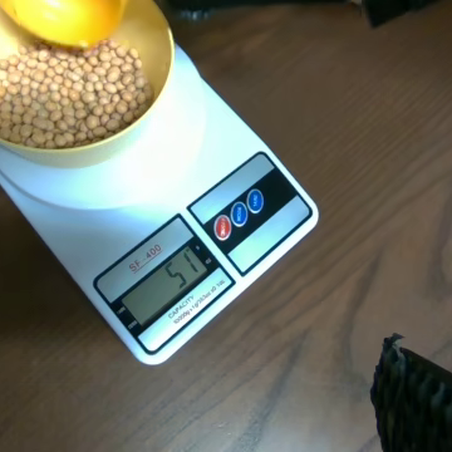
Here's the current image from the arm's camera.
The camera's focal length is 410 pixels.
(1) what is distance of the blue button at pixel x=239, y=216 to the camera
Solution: about 0.262 meters
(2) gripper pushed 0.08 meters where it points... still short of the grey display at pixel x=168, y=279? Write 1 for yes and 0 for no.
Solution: 1
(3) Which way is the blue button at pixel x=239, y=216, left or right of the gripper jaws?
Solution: right
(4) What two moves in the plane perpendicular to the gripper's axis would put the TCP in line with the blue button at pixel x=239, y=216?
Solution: 0.035 meters to the right, 0.037 meters down
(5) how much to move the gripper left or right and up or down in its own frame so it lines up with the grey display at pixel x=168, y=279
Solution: 0.009 meters to the left, 0.064 meters down
